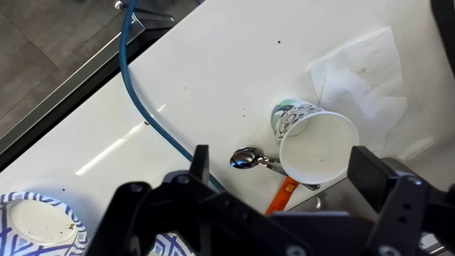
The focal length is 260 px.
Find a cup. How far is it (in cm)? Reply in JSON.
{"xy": [308, 156], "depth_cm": 32.2}
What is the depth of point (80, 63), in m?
1.17
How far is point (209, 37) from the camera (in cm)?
33.7
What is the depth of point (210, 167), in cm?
41.2
